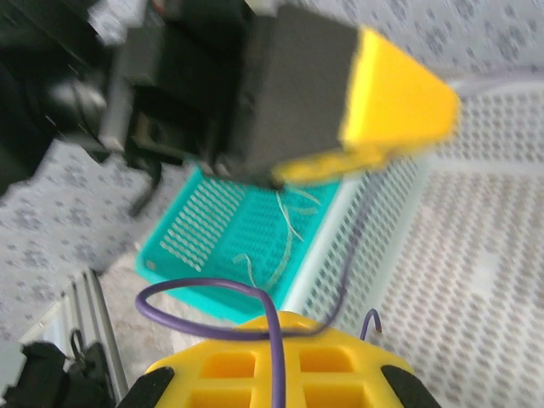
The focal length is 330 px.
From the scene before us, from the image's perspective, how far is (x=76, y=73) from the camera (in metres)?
0.15

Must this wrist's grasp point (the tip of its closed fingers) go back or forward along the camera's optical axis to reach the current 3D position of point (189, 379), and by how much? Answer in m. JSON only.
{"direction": "back", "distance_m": 0.033}

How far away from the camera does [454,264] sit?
0.35 metres

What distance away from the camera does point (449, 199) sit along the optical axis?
39.8cm

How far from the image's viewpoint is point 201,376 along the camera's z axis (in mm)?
63

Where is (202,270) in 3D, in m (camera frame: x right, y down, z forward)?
(-0.111, 0.104, 0.523)

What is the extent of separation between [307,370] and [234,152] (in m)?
0.08

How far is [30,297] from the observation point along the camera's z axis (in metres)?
0.68

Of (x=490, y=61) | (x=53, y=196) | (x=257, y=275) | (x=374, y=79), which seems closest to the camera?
(x=374, y=79)

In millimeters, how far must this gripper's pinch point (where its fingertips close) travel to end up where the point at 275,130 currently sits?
61

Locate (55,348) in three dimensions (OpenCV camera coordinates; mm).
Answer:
(-290, 191, 437)

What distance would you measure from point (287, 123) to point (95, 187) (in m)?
0.66

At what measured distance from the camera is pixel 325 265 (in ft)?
1.08

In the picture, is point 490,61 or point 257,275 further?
point 490,61

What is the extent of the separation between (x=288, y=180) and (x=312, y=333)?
63 millimetres

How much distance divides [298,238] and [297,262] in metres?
0.15

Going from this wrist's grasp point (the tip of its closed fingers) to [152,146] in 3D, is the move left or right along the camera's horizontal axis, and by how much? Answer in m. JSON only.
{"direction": "left", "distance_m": 0.041}

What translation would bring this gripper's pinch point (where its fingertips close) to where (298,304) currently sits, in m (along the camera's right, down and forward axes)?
(0.022, 0.056, 0.210)

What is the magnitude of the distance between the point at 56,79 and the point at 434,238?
1.235 feet

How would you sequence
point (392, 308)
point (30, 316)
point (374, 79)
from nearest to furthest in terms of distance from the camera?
point (374, 79) < point (392, 308) < point (30, 316)

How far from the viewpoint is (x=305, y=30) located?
0.10 metres

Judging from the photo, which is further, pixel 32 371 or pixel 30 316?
pixel 30 316

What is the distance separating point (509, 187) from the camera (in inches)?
14.59

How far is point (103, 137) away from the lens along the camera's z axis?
0.11 metres

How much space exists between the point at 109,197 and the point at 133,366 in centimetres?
34.9

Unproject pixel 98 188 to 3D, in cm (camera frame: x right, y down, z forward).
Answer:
(-35.3, -3.3, 66.5)

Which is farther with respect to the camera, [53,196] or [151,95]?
[53,196]
